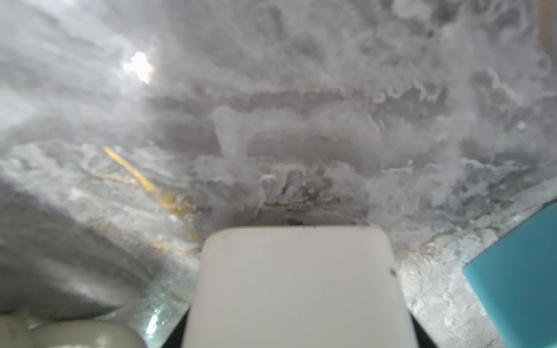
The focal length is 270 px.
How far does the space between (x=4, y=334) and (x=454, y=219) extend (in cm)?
14.4

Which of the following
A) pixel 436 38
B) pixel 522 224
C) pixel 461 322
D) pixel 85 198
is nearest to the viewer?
pixel 436 38

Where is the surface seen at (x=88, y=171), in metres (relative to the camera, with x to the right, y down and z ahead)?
(-0.042, -0.001, 0.065)

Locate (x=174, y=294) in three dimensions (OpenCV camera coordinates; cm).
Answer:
(-3.6, 4.0, 10.4)

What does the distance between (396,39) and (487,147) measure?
0.138 ft

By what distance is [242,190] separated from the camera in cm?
7.2

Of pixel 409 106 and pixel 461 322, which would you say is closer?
pixel 409 106

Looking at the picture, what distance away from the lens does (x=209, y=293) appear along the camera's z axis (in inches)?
2.58

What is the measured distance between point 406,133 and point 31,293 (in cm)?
12.2

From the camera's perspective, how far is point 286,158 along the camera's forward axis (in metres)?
0.065

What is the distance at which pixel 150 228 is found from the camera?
79 mm

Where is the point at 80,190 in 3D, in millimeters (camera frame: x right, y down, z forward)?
(-46, 3, 68)

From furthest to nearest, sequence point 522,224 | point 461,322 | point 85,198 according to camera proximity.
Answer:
point 461,322 → point 522,224 → point 85,198

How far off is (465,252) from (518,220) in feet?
0.070

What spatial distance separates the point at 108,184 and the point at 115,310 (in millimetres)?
63

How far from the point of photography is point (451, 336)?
0.546 ft

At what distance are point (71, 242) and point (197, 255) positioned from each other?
0.033 meters

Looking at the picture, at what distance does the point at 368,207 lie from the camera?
0.080 m

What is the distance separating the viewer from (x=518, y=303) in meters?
0.090

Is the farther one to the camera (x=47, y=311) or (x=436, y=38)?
(x=47, y=311)

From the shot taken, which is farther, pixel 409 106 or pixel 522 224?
pixel 522 224

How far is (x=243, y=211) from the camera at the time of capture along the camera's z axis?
0.077m

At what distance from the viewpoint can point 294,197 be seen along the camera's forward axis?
0.075 metres
